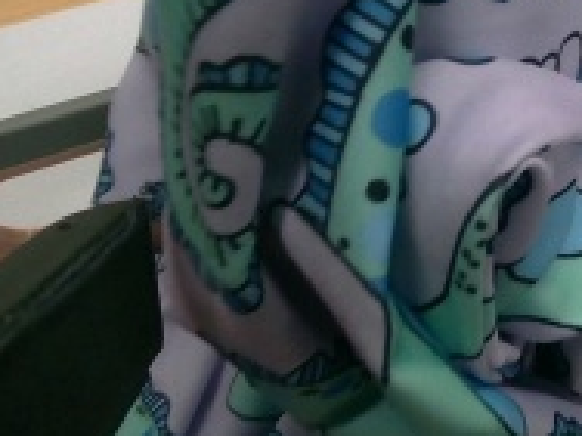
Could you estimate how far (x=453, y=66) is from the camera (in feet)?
0.257

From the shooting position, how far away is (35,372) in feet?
0.231

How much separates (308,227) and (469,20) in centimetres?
3.3

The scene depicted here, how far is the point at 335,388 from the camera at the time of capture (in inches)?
3.98

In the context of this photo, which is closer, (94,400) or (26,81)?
(94,400)

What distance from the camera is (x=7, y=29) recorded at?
31.6cm

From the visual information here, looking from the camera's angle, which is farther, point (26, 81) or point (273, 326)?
point (26, 81)

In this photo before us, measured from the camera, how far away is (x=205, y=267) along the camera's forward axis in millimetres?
89

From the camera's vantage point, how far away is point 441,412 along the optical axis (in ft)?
0.273

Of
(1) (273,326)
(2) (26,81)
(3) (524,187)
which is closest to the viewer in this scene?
(3) (524,187)

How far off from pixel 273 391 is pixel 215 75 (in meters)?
0.051

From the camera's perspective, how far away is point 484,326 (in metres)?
0.082

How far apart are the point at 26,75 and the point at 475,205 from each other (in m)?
0.269

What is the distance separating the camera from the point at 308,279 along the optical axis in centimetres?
8.6

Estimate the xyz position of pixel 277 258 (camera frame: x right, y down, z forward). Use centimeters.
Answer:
(-0.1, 0.5, 8.8)

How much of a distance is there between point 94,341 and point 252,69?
0.035m

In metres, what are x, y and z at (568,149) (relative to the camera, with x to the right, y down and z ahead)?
(0.035, -0.009, 0.081)

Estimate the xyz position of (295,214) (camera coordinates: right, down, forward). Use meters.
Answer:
(0.001, 0.000, 0.082)

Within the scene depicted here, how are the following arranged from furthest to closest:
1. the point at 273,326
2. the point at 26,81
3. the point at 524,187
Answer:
the point at 26,81, the point at 273,326, the point at 524,187

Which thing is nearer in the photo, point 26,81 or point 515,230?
point 515,230

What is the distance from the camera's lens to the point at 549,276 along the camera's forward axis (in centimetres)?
9.5

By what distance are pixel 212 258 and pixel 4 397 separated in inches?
1.11
